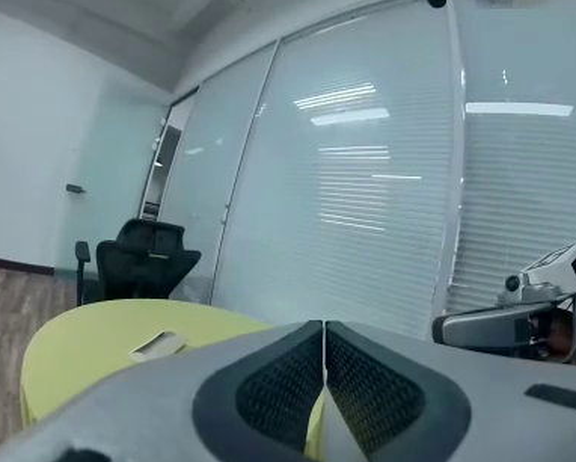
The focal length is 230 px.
**Give the depth of the surface at <391, 189> relative to the camera.**
approx. 71.0 cm

**the depth at the surface at <273, 17>?**
approx. 151.0 cm

**camera to the surface at <166, 91> distance pls**
approx. 259.9 cm

**Tell me the distance from the viewpoint to the surface at <490, 251>.**
approx. 48.6 cm

**For this image, is the surface at <229, 266> less than 50 cm away from the camera? Reply YES or NO.**
NO

**Please tell me the depth of the surface at <343, 56> as seen from the camera.**
approx. 93.0 cm

**distance the surface at <505, 85> and the surface at <166, 91>**
approx. 348.1 cm

**Estimate how far from the lens the surface at <505, 85> is.**
approx. 45.6 cm

